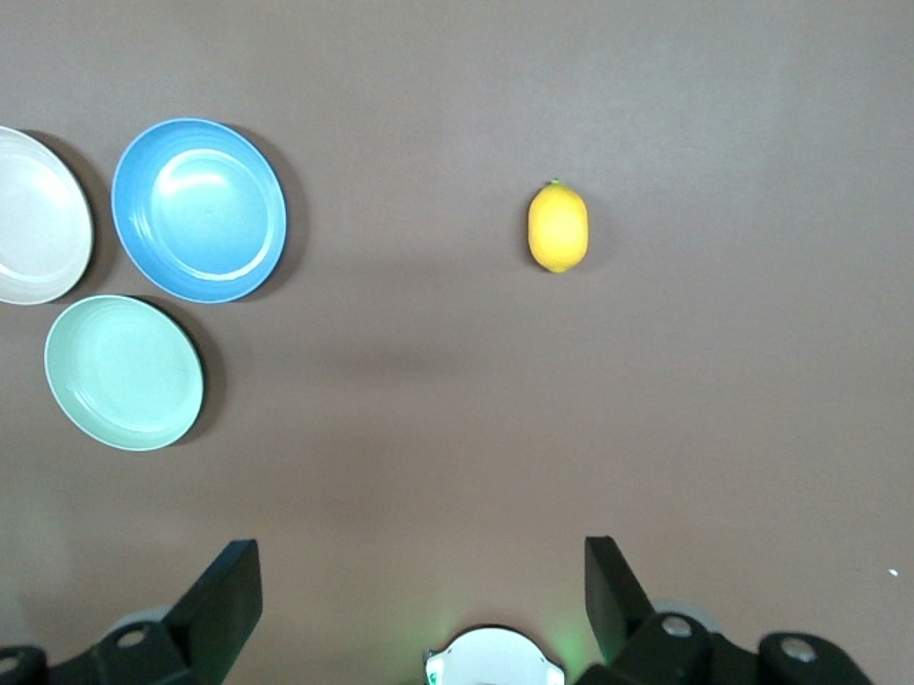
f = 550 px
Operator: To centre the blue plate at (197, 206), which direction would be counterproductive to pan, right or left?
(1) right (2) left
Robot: 1
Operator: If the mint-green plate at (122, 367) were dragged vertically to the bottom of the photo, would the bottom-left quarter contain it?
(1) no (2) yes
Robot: 2
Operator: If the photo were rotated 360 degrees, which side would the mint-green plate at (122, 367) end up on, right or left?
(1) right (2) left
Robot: 2
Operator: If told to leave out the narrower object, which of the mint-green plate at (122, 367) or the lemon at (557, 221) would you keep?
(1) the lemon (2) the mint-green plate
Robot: 2
